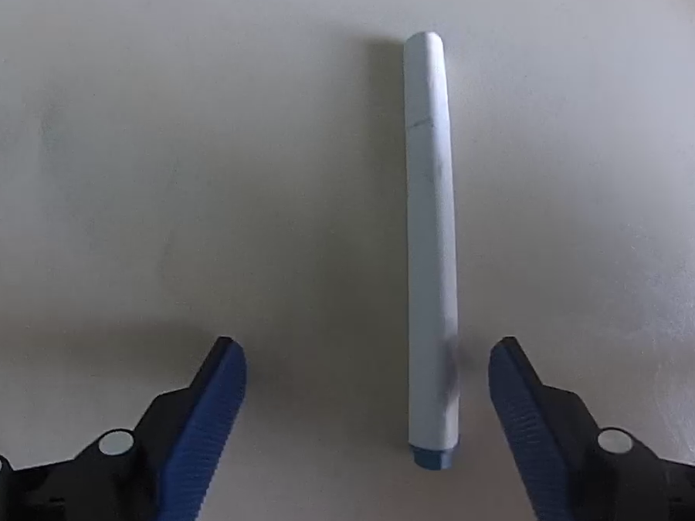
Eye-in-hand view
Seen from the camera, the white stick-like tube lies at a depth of 129 mm.
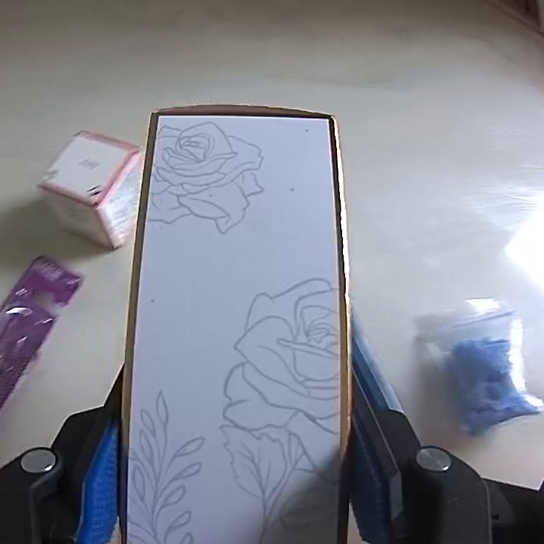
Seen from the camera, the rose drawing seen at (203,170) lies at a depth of 106 mm.
